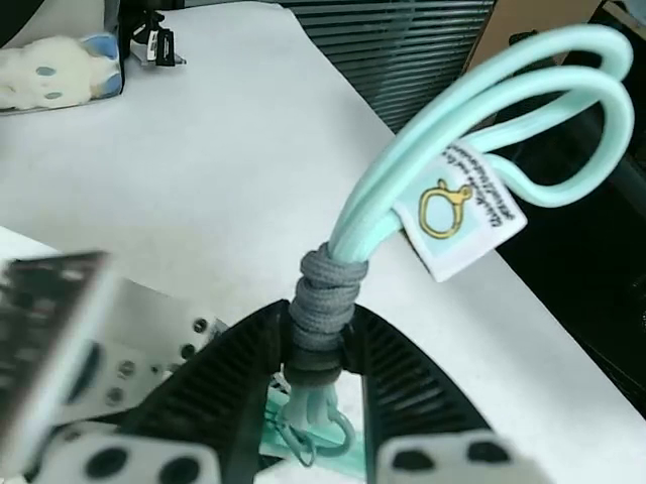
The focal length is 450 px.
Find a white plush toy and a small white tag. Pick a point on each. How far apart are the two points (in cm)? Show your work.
White plush toy: pixel (55, 71), depth ≈ 46.4 cm
Small white tag: pixel (458, 212), depth ≈ 12.3 cm
Difference in the image plane ≈ 35.8 cm
Depth difference = 46.4 - 12.3 = 34.1 cm
Straight-line distance = √(difference in the image plane² + depth difference²) = √(35.8² + 34.1²) = 49.4 cm
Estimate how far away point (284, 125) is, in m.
0.578
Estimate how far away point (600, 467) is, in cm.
43.4
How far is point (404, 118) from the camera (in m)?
1.383
